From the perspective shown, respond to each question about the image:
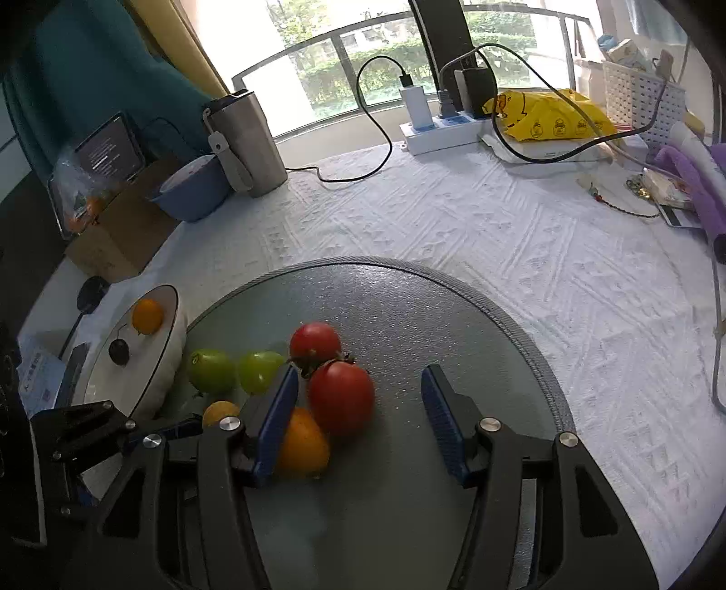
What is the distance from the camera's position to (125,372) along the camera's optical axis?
0.206m

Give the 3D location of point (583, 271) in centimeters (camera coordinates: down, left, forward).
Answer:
(-1.6, -13.9, 13.1)

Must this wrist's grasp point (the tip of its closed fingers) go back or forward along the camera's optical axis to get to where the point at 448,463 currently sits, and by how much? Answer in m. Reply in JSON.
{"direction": "back", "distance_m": 0.053}

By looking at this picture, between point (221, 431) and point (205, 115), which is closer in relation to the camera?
point (221, 431)

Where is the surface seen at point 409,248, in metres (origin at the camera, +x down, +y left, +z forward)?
(-0.034, -0.037, 0.197)

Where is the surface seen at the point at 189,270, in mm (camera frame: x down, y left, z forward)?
(-32, 211, 303)

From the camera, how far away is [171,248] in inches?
15.05

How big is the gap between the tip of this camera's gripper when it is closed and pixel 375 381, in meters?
0.012

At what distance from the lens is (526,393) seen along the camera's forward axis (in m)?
0.105

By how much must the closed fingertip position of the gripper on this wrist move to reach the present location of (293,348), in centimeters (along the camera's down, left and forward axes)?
(-1.0, 3.4, 0.9)

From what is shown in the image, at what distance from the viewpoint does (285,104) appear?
61.80 inches

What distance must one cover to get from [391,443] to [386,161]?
310 millimetres

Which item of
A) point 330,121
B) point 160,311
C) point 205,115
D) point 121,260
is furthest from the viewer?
point 330,121

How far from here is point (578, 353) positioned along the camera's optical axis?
0.106 m

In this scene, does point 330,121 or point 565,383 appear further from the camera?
point 330,121

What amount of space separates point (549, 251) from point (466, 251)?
0.058m

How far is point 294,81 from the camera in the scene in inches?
56.11

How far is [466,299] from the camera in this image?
150 millimetres

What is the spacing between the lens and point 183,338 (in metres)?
0.185

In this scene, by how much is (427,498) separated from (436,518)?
0.034ft

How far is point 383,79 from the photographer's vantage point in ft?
4.552

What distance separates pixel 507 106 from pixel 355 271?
23.6 cm

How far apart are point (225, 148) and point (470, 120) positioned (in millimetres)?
317

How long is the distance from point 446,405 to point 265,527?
10.8 cm

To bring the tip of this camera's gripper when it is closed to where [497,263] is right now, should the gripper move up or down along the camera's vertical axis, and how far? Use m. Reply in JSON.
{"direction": "up", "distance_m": 0.057}

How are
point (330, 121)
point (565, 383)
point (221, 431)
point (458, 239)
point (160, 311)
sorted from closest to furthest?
point (221, 431) → point (565, 383) → point (458, 239) → point (160, 311) → point (330, 121)

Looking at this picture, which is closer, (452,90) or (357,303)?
(357,303)
